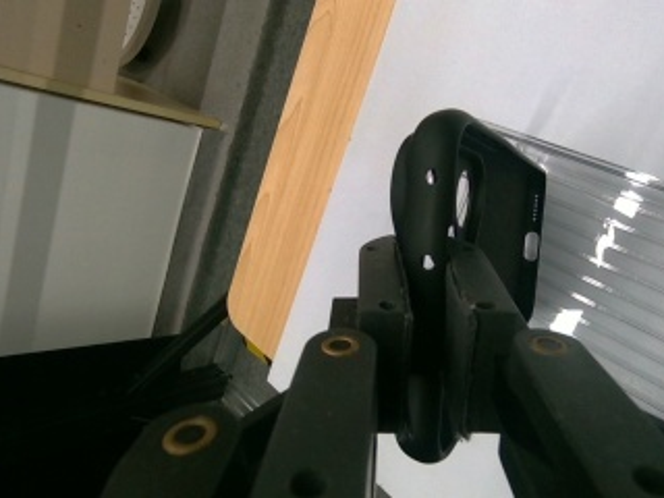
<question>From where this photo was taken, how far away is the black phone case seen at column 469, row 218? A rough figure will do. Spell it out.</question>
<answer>Six inches.</answer>
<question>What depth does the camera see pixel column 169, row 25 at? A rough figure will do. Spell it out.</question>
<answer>Sixty-three inches.</answer>
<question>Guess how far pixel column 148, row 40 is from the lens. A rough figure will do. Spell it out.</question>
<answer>Sixty-seven inches.</answer>
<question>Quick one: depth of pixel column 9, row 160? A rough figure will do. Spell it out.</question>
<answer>Forty-two inches.</answer>
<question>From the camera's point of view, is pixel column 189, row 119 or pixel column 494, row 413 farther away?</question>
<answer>Pixel column 189, row 119.</answer>
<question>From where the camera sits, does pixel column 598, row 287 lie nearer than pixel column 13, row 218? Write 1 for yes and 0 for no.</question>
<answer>1</answer>
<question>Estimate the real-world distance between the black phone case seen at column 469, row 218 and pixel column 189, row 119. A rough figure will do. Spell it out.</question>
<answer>Fifty-two inches.</answer>
